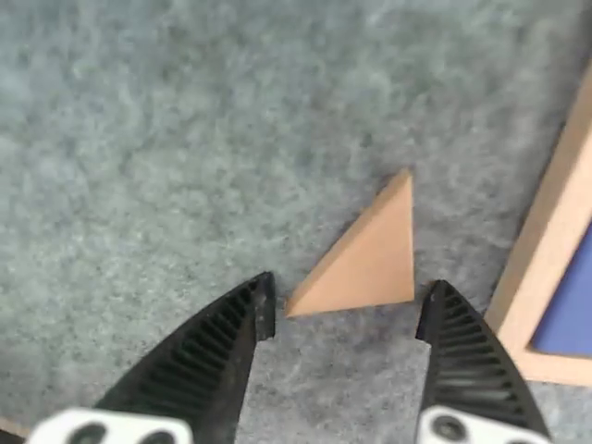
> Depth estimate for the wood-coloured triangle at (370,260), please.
106 millimetres
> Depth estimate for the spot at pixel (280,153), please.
102 millimetres
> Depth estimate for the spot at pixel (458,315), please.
106 millimetres
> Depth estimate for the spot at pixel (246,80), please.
95 millimetres
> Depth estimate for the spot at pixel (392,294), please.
111 millimetres
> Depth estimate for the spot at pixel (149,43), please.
91 millimetres
